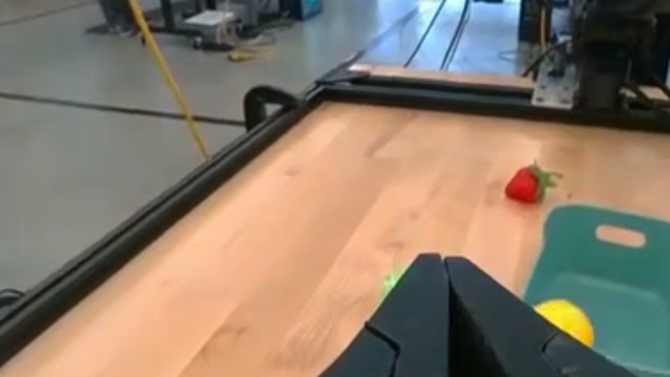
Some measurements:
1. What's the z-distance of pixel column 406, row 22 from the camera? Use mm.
About 4807 mm.
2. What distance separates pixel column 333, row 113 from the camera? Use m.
About 0.773 m.
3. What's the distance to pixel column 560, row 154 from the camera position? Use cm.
About 62.3 cm.
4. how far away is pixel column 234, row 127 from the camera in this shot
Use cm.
About 324.1 cm.
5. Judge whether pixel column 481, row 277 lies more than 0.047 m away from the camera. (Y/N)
Y.
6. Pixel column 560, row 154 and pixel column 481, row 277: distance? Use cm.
About 58.0 cm.
